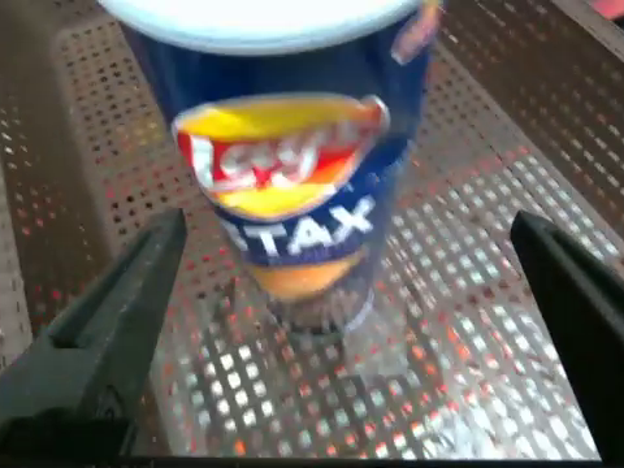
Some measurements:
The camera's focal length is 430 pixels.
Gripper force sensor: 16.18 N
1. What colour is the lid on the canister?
White
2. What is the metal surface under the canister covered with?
Holes
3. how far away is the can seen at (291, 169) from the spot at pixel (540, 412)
about 0.210 m
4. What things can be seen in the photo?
A Lay's Stax canister, a perforated metal surface and two dark gripper fingers
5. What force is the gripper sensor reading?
The gripper force sensor reads 16.18 N.
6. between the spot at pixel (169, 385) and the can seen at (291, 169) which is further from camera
the spot at pixel (169, 385)
